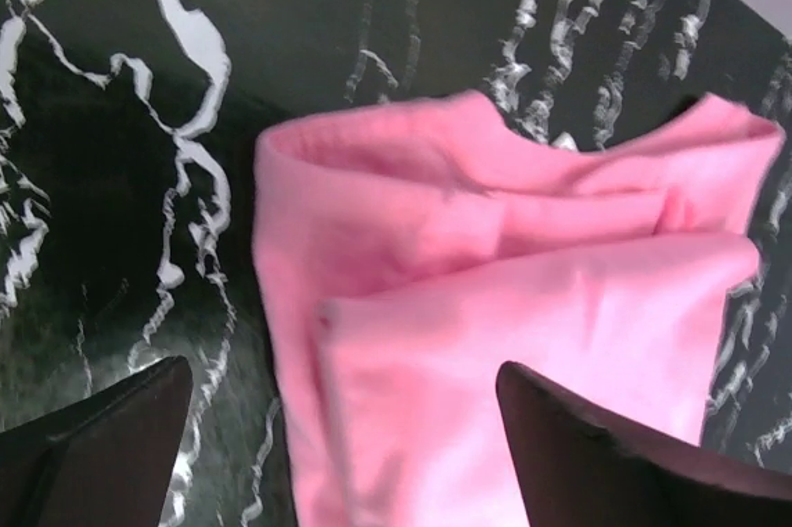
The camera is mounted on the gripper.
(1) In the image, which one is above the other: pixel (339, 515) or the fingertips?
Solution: The fingertips
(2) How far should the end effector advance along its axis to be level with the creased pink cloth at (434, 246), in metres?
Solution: 0.047 m
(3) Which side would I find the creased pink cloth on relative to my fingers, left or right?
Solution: Right
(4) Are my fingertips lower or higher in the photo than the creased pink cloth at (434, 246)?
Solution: Lower
